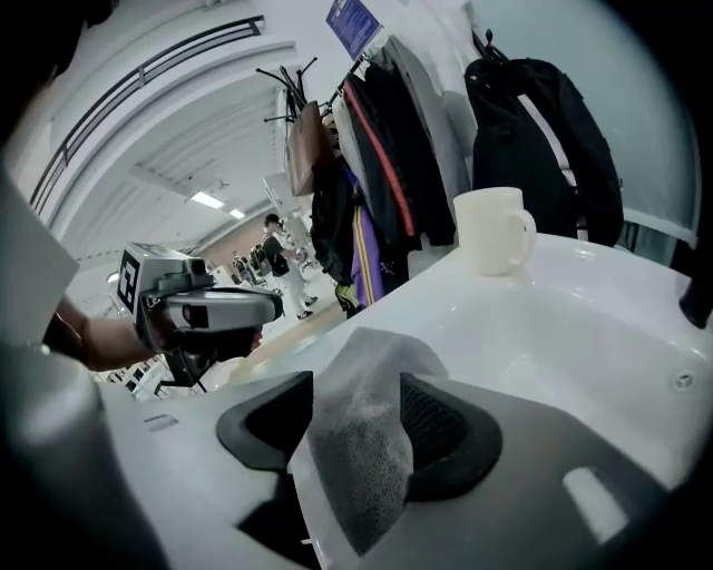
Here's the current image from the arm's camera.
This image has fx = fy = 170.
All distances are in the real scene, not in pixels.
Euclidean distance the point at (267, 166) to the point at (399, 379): 168.7 inches
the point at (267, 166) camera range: 112.9 inches
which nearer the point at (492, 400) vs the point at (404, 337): The point at (492, 400)
